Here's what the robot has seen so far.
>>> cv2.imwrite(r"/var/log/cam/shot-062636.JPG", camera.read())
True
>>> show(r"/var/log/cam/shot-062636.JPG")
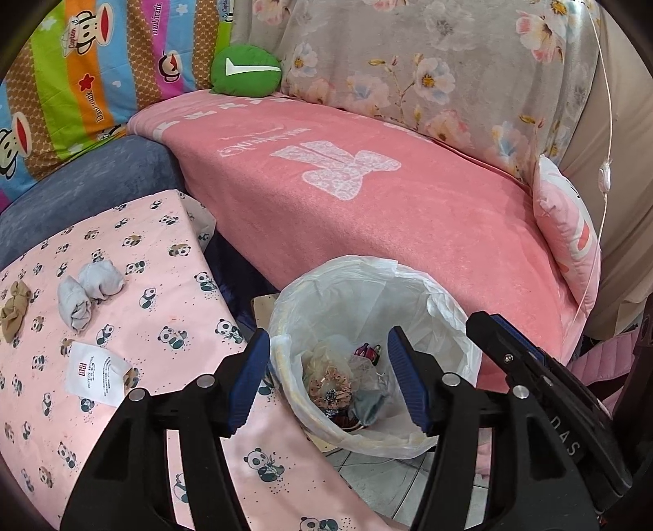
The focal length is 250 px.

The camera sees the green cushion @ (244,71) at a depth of 34.2 inches.
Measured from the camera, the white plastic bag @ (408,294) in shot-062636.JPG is 14.1 inches away.
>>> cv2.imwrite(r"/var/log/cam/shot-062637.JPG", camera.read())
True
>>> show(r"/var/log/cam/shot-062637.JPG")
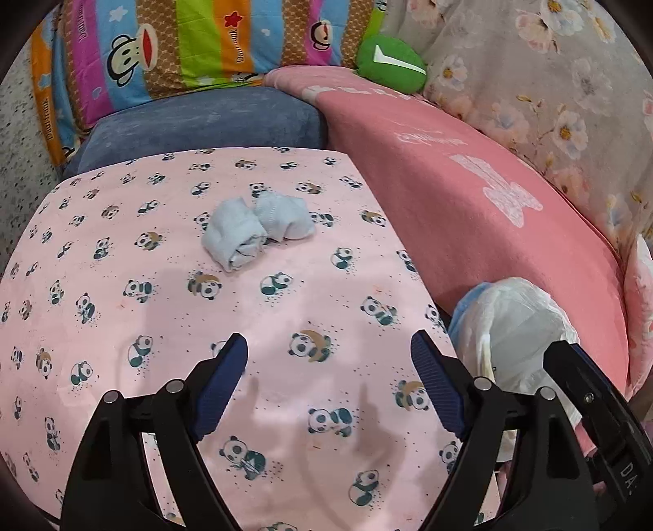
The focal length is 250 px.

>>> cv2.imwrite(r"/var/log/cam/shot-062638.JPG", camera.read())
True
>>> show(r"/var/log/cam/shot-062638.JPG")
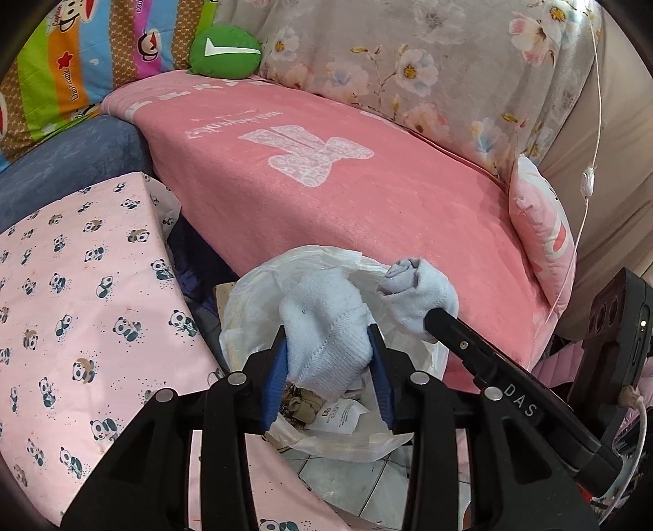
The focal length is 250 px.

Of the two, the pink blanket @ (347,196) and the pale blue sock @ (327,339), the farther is the pink blanket.
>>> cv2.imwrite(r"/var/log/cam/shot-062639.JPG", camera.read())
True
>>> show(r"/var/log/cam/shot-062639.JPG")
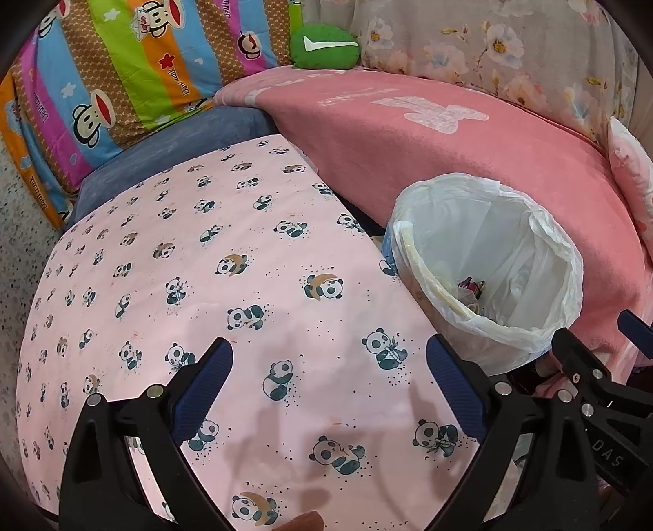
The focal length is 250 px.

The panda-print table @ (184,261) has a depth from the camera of 10.3 inches.
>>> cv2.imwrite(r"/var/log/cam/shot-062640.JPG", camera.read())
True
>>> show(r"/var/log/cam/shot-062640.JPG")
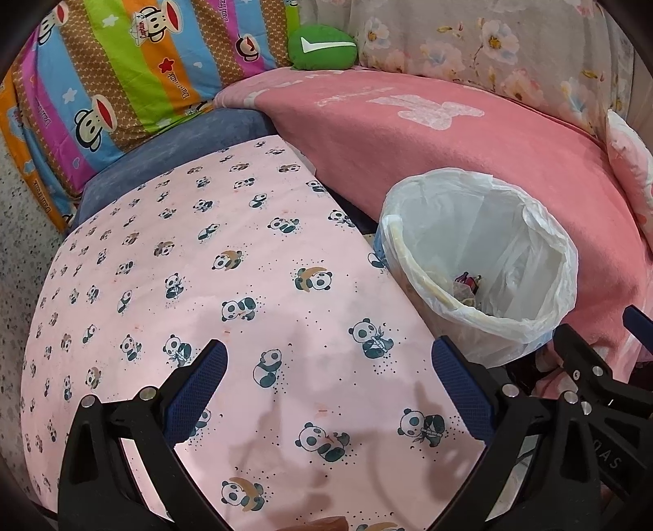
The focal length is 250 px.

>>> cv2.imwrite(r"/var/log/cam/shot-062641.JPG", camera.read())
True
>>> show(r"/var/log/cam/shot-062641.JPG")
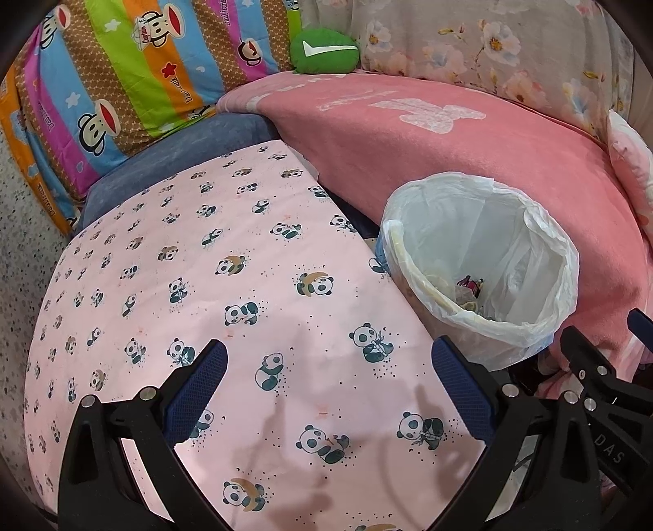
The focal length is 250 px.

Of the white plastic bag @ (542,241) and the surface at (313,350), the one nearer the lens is the surface at (313,350).
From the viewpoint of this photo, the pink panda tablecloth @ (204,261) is 10.9 inches away.
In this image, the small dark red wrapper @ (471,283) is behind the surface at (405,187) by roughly 4.7 inches.
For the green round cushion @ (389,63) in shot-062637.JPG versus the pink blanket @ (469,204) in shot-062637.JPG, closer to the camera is the pink blanket.
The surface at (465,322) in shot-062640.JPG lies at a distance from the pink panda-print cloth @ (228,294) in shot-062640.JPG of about 8.6 inches.
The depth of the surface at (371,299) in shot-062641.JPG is 8.8 inches.
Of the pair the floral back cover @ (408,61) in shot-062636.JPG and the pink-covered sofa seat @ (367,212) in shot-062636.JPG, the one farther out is the floral back cover.
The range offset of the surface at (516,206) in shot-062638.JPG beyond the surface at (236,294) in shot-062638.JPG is 7.3 inches.
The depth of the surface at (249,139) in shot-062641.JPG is 29.0 inches.
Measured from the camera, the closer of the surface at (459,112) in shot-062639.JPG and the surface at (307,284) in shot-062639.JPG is the surface at (307,284) in shot-062639.JPG.
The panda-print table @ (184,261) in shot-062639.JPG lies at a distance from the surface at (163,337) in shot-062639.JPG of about 3.8 inches.
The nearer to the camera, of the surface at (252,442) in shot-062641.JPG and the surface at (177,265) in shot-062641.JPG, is the surface at (252,442) in shot-062641.JPG.
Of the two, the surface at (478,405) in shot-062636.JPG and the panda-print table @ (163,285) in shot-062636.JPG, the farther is the panda-print table @ (163,285) in shot-062636.JPG.
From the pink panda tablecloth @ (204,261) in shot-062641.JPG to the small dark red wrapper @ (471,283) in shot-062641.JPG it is 17.5 inches.
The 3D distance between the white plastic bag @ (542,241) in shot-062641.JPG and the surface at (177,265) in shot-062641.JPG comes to 19.1 inches.
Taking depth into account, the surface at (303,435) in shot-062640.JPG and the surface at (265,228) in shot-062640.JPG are 8.8 inches apart.
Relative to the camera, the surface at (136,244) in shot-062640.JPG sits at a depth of 12.1 inches.
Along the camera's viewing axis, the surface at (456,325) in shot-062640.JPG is 7.7 inches out.
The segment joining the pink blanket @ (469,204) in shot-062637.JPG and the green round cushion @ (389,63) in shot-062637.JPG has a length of 37.8 inches.
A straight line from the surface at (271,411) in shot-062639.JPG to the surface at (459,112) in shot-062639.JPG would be 26.2 inches long.
